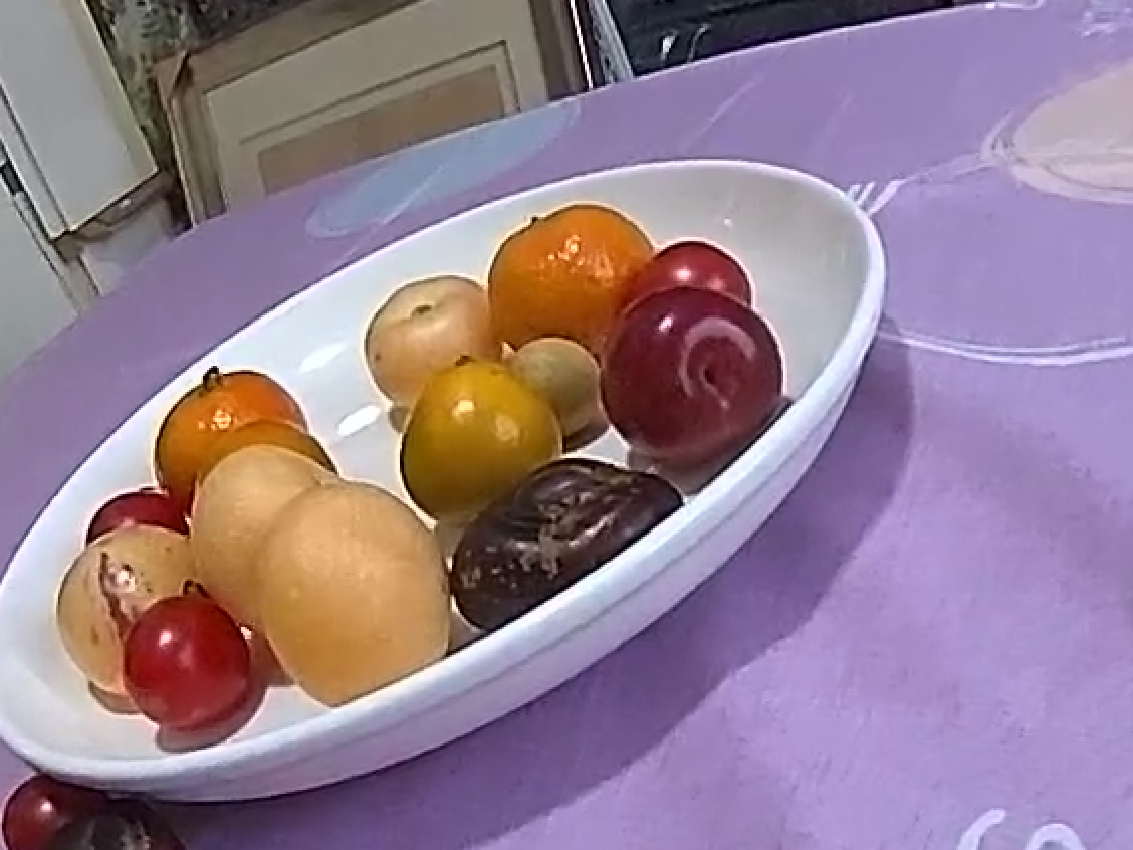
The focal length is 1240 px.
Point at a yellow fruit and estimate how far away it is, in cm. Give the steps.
Position in the image: (350, 583)
Endpoints: (263, 631), (434, 545)
Size in the image = √((434 - 263)² + (631 - 545)²) = 191 px
Physical size ≈ 3.7 cm
Distance from the camera = focal length × physical size / size in the image = 1240 × 3.7 / 191 = 24.0 cm
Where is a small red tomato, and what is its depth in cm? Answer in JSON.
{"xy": [193, 674], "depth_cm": 25.2}
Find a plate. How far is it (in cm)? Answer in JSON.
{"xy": [808, 248], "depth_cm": 31.7}
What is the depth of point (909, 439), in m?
0.285
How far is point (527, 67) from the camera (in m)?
1.298
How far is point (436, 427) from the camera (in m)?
0.274
